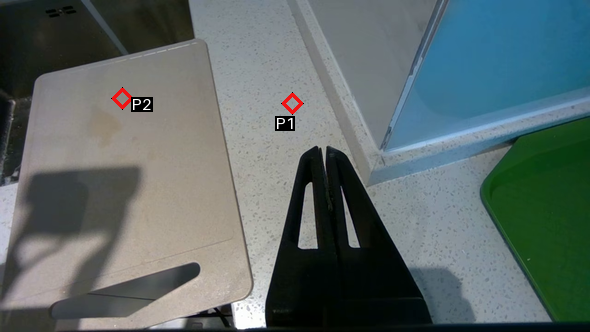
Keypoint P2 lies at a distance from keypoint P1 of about 240 mm.
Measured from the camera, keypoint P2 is 421 mm away.
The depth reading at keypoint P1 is 404 mm.
